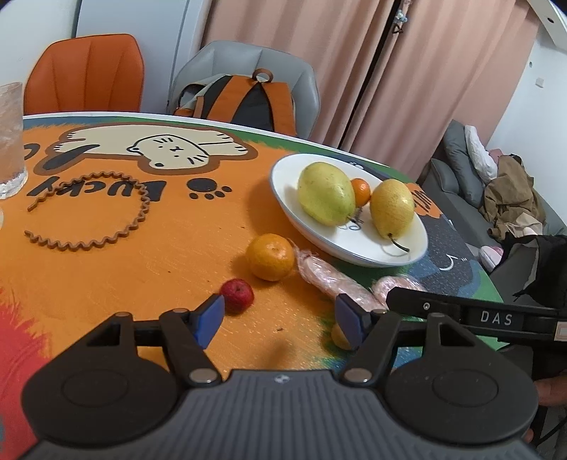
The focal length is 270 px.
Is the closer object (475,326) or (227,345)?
(475,326)

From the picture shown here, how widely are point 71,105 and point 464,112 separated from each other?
2.518m

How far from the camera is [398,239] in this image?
312 mm

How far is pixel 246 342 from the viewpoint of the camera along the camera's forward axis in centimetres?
17.8

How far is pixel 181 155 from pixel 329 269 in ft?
0.850

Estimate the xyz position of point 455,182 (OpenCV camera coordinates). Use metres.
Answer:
(1.375, -0.421, 1.710)

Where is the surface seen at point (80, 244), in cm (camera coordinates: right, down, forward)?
(-17.5, 0.8, 18.3)

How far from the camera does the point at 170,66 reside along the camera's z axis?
812 millimetres

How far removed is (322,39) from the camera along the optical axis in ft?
3.850

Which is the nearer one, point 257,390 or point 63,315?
point 257,390

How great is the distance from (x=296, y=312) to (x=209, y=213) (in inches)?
5.35

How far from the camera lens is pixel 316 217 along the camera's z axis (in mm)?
283

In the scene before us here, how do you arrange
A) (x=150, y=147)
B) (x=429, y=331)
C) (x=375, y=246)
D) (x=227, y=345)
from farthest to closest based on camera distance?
(x=150, y=147), (x=375, y=246), (x=227, y=345), (x=429, y=331)

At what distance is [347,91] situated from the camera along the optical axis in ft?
4.596

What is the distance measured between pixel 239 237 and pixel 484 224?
195.9cm

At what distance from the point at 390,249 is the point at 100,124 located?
0.503 meters

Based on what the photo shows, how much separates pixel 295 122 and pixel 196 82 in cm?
33.6

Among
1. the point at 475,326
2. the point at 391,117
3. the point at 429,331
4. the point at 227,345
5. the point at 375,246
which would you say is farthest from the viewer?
the point at 391,117

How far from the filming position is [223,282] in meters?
0.211

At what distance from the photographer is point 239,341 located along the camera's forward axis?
177 mm

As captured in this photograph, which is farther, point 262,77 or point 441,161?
point 441,161

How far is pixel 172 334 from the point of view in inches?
3.10

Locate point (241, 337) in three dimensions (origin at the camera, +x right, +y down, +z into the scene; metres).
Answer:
(-0.029, 0.074, 0.180)
